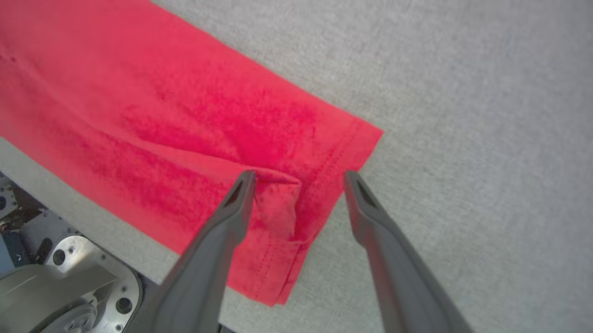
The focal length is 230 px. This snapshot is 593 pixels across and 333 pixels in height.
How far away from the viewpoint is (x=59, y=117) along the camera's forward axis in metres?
0.161

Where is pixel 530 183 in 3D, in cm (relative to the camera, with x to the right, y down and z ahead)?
(15.9, 1.3, 14.6)

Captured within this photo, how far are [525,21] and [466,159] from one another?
115mm

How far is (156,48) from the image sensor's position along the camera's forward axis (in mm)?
155

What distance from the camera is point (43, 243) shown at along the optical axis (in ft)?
1.172

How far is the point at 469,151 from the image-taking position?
0.147m

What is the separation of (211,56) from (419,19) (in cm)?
14.5

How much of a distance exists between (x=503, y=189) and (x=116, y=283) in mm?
493

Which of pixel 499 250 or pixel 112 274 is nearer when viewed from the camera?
pixel 499 250

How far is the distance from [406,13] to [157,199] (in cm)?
21.6

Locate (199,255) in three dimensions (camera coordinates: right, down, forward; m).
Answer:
(-0.029, 0.028, 0.068)

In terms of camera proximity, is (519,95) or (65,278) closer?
(519,95)

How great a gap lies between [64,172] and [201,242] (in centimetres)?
17.1

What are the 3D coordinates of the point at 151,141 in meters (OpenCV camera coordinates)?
(-0.099, -0.016, 0.156)

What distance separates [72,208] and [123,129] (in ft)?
0.273

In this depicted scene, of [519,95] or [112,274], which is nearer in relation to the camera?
[519,95]

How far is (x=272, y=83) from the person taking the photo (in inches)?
5.86

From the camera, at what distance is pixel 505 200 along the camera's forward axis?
0.146 meters

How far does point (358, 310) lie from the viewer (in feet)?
0.498

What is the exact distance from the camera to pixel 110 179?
161 millimetres

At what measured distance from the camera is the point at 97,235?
173 mm
